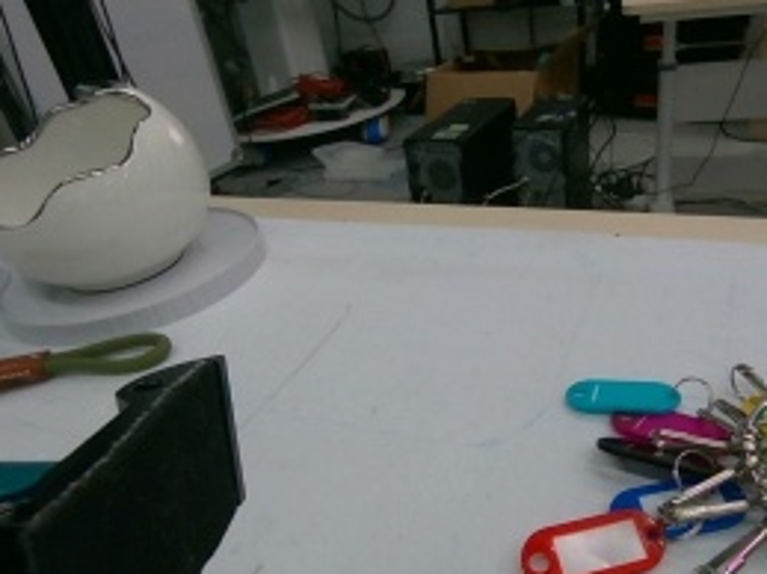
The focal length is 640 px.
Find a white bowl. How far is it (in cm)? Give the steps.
Location: (87, 199)
Edges: (4, 262), (187, 135)
Span in pixels = sqrt((187 - 4)^2 + (262 - 135)^2) = 223 px
True span ≈ 12.4 cm
Depth = focal length * true span / span in pixels = 640 * 12.4 / 223 = 35.6 cm
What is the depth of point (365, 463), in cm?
26.2
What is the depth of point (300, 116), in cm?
273.9
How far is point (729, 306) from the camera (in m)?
0.325
